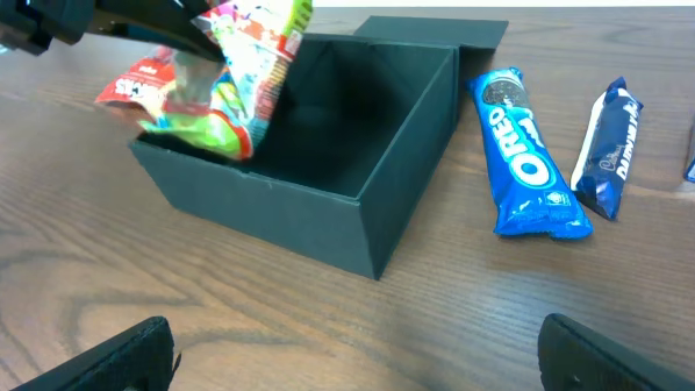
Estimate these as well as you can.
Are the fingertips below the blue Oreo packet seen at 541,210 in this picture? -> yes
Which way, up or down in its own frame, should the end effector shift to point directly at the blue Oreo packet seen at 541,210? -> down
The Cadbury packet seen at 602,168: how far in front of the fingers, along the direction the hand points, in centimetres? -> 17.8
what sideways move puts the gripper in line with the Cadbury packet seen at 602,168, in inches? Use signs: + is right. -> +6.9
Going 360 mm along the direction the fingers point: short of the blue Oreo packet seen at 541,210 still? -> no
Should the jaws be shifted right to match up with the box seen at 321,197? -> no
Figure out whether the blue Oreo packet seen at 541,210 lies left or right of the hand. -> right
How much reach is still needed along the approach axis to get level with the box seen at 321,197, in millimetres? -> 123
